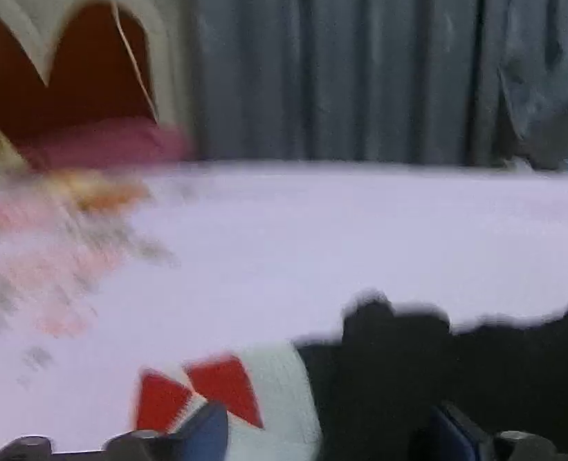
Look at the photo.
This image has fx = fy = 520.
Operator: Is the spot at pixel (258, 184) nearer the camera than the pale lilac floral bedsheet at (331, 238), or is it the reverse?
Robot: the pale lilac floral bedsheet at (331, 238)
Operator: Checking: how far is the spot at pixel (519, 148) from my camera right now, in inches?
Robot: about 50.2 inches
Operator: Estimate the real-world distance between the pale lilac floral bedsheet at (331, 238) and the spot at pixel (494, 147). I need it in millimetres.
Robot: about 1214 millimetres
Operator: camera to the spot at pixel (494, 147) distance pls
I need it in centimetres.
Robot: about 133.0 centimetres
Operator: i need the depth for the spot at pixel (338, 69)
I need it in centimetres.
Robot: about 129.3 centimetres
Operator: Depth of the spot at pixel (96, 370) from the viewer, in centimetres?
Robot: about 19.3 centimetres
